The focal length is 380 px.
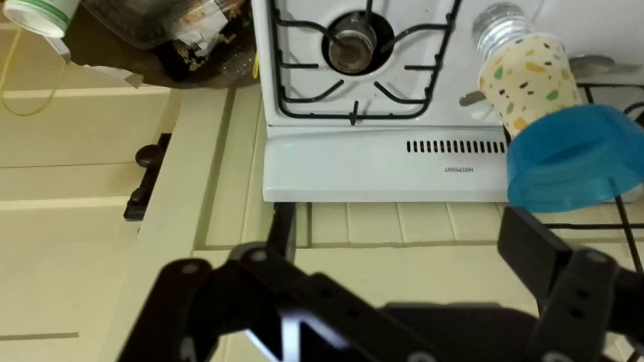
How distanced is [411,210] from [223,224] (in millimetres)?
302

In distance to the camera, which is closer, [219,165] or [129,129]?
[219,165]

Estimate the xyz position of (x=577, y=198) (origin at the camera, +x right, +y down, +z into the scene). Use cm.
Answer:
(24.1, 1.6, 35.8)

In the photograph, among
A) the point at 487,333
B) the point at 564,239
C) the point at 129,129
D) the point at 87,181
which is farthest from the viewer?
the point at 129,129

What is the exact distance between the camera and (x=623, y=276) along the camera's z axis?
113 mm

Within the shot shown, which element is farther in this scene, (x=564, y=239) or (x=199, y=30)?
(x=199, y=30)

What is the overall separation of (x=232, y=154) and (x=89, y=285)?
0.37 metres

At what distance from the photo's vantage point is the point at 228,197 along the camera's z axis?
64.1 centimetres

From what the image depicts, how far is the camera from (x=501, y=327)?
0.289 feet

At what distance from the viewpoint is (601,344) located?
74 millimetres

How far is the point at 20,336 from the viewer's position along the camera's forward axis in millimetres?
681

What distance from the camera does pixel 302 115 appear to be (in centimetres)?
60.0

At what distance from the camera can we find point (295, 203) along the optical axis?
1.998ft

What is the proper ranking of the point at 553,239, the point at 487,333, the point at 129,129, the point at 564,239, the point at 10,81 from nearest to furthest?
the point at 487,333 → the point at 553,239 → the point at 564,239 → the point at 129,129 → the point at 10,81

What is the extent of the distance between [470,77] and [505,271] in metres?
0.28

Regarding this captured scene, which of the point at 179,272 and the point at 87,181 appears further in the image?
the point at 87,181

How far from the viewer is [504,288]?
0.53 meters

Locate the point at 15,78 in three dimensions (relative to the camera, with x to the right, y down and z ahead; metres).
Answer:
(-0.867, -0.289, 1.086)

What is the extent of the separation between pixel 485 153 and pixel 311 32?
329 millimetres

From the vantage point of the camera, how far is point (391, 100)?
0.59 meters

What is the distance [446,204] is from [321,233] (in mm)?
211

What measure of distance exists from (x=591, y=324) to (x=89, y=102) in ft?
3.90

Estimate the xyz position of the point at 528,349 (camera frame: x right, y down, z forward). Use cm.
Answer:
(3.9, 3.2, 7.2)
